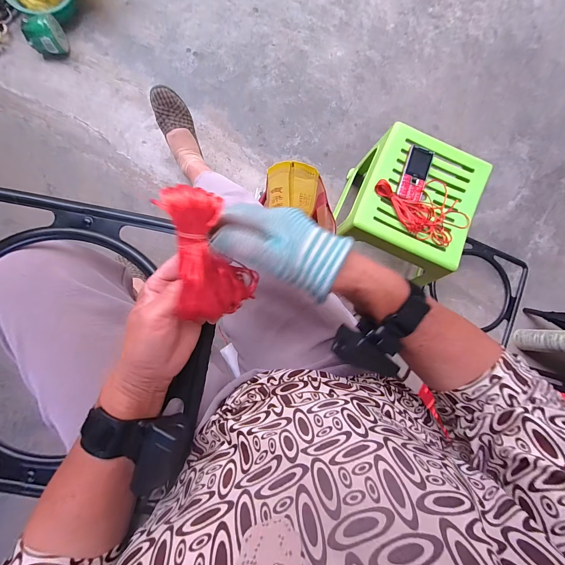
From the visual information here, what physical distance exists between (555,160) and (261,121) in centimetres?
96.2

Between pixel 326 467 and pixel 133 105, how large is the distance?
3.535 ft

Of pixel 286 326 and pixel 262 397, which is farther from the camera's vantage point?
pixel 286 326

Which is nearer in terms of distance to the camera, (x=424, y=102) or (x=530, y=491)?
(x=530, y=491)

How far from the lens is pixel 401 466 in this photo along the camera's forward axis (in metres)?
0.193

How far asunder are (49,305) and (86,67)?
3.228ft

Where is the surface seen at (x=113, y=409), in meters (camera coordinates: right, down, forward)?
(-0.154, 0.116, 0.250)

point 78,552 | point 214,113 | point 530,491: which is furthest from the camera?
point 214,113

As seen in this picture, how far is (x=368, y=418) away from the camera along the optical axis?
0.244m

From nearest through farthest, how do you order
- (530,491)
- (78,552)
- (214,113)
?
(530,491) < (78,552) < (214,113)

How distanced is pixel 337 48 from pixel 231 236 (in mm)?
1046

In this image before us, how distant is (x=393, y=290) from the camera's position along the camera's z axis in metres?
0.236

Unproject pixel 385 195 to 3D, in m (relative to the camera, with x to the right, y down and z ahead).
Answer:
(0.224, -0.188, 0.592)

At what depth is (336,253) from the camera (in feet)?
0.730

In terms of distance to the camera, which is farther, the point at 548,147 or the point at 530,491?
the point at 548,147

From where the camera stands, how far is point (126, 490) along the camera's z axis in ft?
0.842

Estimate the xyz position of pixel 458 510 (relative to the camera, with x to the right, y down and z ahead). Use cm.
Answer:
(10.8, 13.9, 16.8)

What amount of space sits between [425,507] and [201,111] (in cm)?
104.2

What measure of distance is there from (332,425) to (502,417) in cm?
15.3

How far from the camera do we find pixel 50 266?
12.05 inches

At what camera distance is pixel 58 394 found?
30.4 centimetres

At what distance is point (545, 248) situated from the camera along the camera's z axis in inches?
33.64

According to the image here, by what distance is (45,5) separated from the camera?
81.8 centimetres
